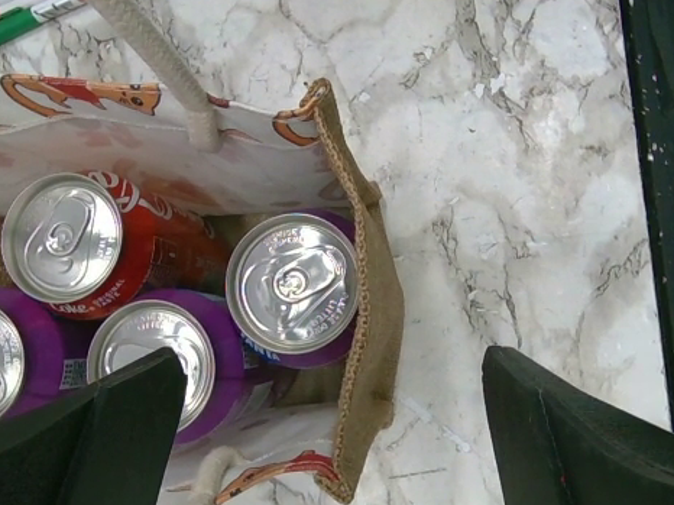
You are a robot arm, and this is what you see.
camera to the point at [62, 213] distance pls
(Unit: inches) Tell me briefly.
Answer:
From the viewpoint of this photo, the point at [62, 213] is 9.3 in away.
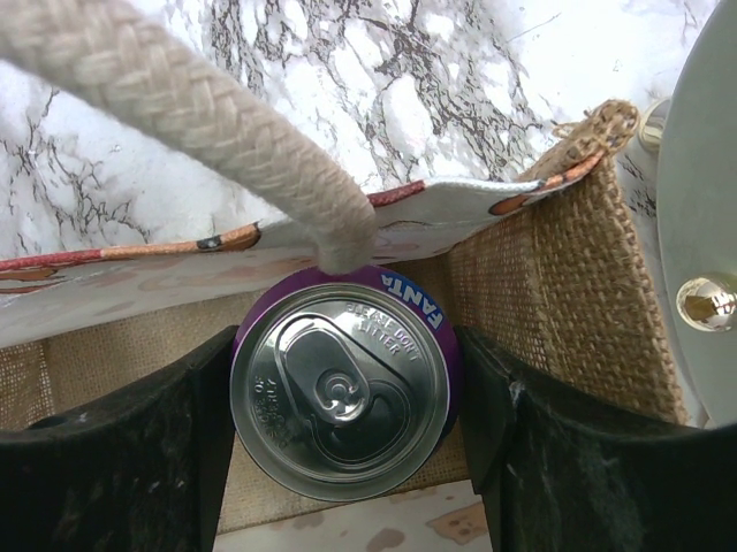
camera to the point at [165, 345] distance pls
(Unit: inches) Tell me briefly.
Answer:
From the viewpoint of this photo, the point at [165, 345] is 8.8 in away.
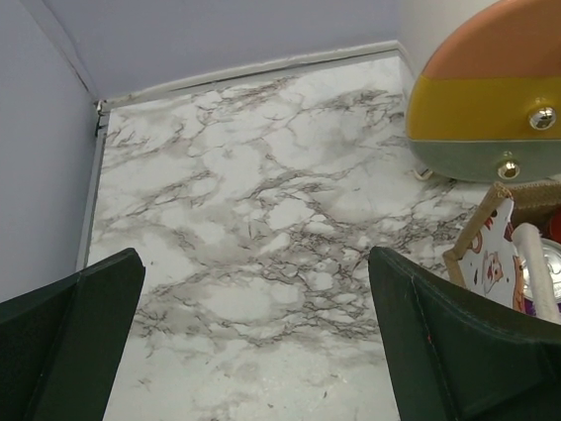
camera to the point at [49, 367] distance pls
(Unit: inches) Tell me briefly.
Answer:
From the viewpoint of this photo, the point at [49, 367] is 3.4 in away.
